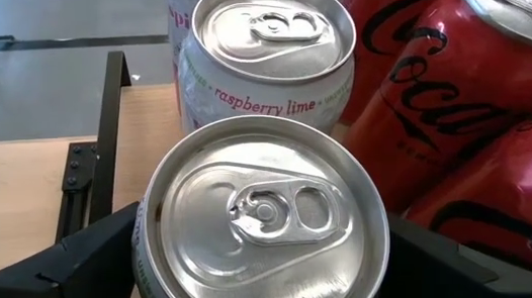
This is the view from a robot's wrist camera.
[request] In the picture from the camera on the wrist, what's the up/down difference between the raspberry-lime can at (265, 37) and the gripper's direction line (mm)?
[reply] 57 mm up.
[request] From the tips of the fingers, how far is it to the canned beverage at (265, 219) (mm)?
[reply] Roughly 33 mm.
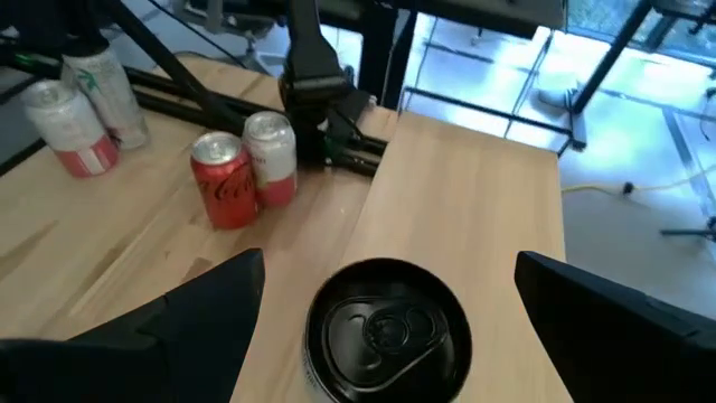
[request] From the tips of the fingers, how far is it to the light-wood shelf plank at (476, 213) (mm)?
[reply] Roughly 270 mm.
